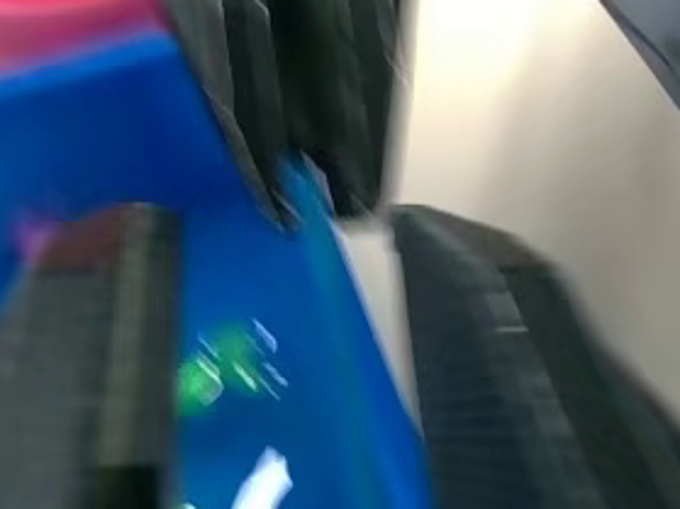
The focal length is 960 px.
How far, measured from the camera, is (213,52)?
11.8 centimetres

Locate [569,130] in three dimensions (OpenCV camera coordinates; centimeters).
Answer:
(8.3, -4.6, 35.4)

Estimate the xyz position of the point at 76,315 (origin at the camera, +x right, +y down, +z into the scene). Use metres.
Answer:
(-0.019, 0.004, 0.068)

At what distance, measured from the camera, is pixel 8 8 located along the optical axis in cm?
30.2

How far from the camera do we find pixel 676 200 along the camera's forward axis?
330mm

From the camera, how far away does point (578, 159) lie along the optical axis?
34.3 cm

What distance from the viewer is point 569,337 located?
0.239 feet

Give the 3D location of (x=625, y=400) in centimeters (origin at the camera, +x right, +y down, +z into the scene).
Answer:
(1.9, 1.0, 6.9)

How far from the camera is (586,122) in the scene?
14.02 inches

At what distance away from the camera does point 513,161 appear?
1.130 feet

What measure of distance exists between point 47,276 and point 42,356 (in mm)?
10

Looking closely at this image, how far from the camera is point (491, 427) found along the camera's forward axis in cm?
7.0

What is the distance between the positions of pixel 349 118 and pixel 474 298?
50 millimetres

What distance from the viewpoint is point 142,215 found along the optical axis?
0.277ft

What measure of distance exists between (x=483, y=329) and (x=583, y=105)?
30.8cm

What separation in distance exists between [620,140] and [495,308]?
0.958 feet
